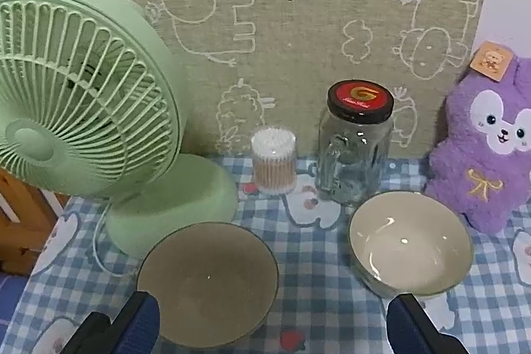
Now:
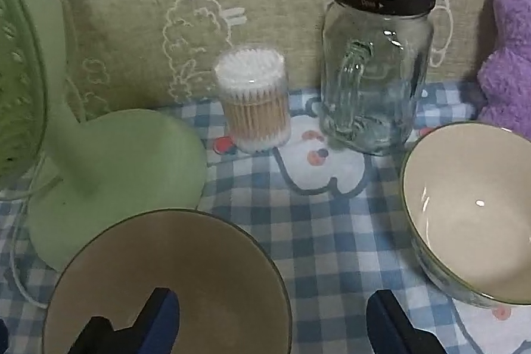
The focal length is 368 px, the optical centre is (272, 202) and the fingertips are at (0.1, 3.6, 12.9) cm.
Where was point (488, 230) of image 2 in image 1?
[410, 259]
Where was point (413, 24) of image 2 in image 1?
[376, 128]
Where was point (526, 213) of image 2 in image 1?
[438, 251]
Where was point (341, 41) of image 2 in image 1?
[330, 133]
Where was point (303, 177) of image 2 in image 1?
[299, 215]
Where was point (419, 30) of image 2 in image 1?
[380, 131]
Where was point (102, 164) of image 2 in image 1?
[170, 188]
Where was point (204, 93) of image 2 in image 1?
[240, 150]
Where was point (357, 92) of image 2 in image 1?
[337, 165]
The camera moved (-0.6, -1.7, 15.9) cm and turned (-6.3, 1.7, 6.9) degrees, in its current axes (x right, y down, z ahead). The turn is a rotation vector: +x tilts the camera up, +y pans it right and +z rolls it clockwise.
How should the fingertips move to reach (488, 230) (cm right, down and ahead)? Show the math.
Match in image 1: (410, 259)
Lens distortion: too large to triangulate
Estimated depth ≈ 21.7 cm
Right of the camera ≈ 14.6 cm
Down from the camera ≈ 1.8 cm
From the fingertips = (right, down, depth) − fingertips = (14.6, 1.8, 21.7) − (0.1, 3.6, 12.9) = (14.5, -1.8, 8.8) cm
Is that point where the fingertips would close? no
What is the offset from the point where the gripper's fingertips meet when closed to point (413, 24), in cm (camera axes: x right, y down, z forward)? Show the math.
Match in image 1: (376, 128)
Lens distortion: too large to triangulate
Estimated depth ≈ 19.9 cm
Right of the camera ≈ 8.8 cm
Down from the camera ≈ -11.2 cm
From the fingertips = (right, down, depth) − fingertips = (8.8, -11.2, 19.9) − (0.1, 3.6, 12.9) = (8.7, -14.8, 7.0) cm
Is that point where the fingertips would close? no
